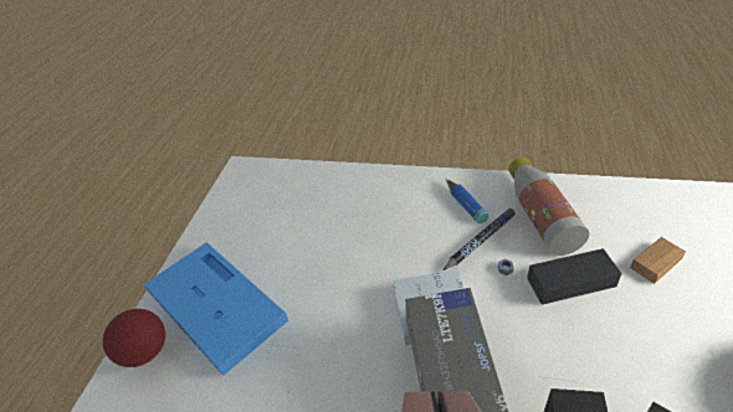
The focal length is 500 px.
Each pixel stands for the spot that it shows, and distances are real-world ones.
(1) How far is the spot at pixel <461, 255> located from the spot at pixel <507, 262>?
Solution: 52 mm.
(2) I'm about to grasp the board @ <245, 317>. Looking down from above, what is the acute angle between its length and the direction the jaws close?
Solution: 44 degrees.
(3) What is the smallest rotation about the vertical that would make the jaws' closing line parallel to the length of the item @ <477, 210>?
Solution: 64 degrees.
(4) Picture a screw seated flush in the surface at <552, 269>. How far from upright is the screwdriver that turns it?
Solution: 0 degrees.
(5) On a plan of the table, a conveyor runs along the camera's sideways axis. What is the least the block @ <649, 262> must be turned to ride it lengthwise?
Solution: 35 degrees.
